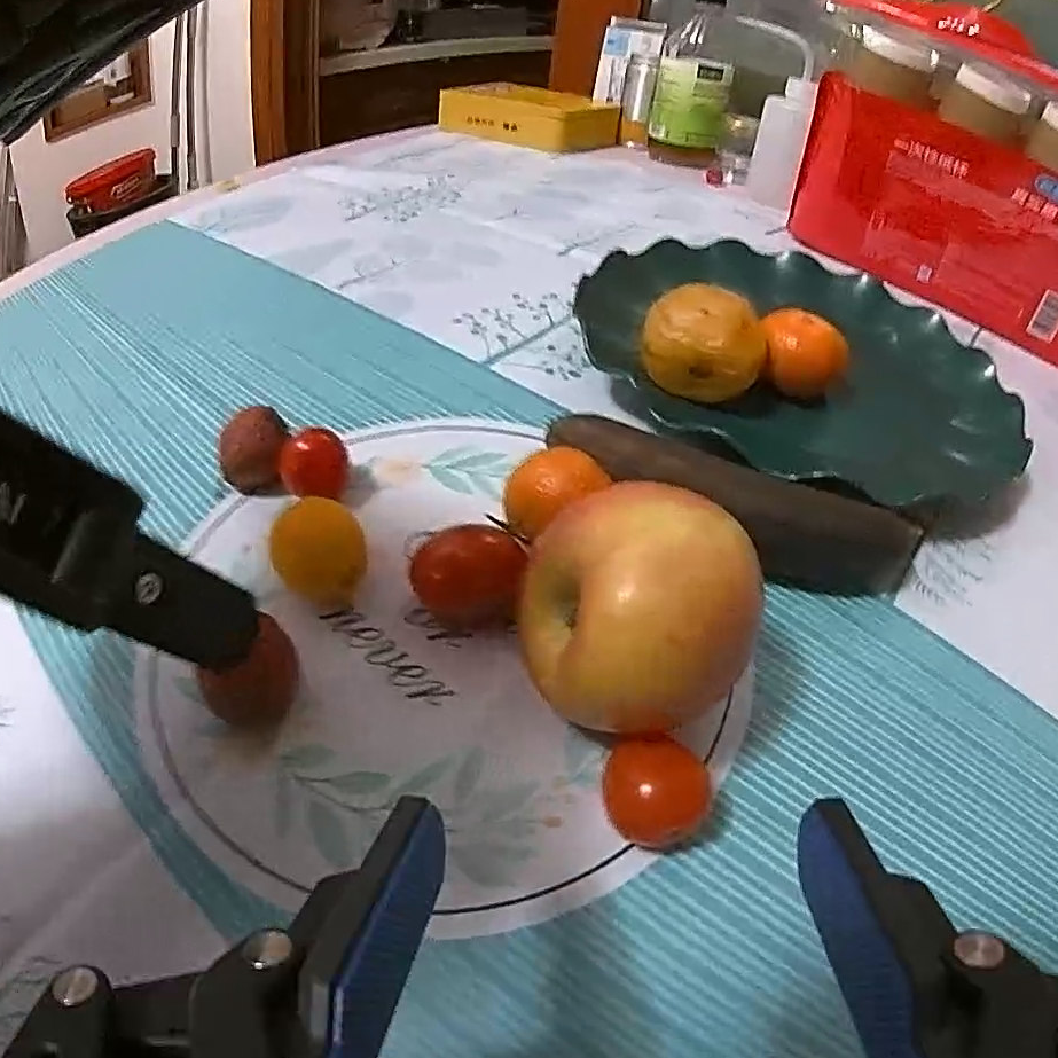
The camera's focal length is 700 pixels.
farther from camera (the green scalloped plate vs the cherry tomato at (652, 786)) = the green scalloped plate
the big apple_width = 60 mm
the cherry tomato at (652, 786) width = 27 mm
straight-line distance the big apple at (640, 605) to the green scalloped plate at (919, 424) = 244 mm
